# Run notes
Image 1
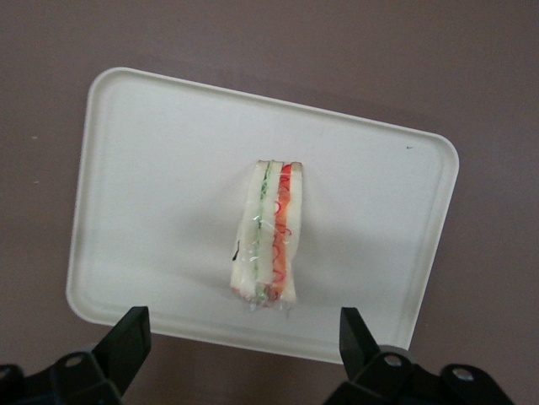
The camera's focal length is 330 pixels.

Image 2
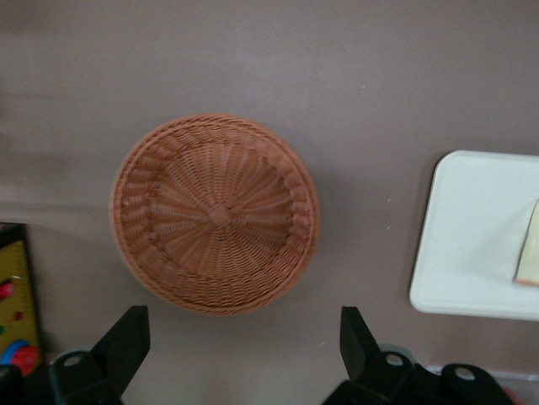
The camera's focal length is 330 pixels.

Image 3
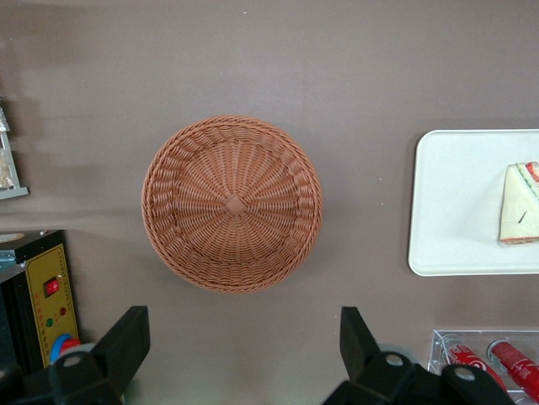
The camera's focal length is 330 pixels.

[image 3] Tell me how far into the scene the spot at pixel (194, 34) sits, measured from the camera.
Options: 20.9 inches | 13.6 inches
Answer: 20.9 inches
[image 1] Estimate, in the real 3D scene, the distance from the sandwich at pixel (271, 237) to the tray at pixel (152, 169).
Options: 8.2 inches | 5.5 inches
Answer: 5.5 inches
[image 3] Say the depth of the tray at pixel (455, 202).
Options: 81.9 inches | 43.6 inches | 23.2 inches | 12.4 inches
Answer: 23.2 inches
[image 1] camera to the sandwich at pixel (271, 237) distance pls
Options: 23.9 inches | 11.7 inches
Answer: 11.7 inches
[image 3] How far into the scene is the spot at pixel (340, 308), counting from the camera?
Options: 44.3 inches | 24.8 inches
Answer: 24.8 inches
